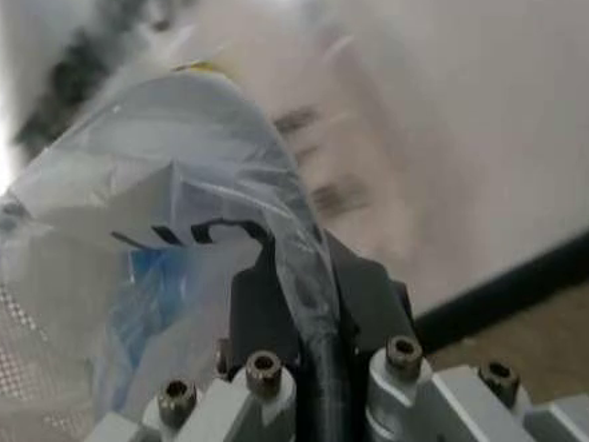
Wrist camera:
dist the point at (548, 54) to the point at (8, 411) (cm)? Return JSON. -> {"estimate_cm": 42.1}
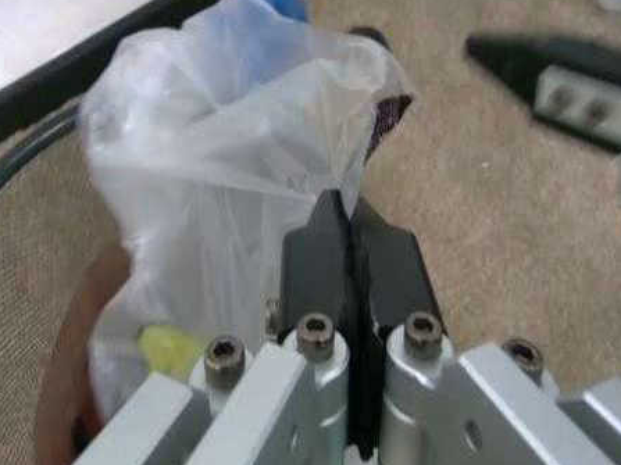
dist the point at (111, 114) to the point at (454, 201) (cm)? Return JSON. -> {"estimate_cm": 40.3}
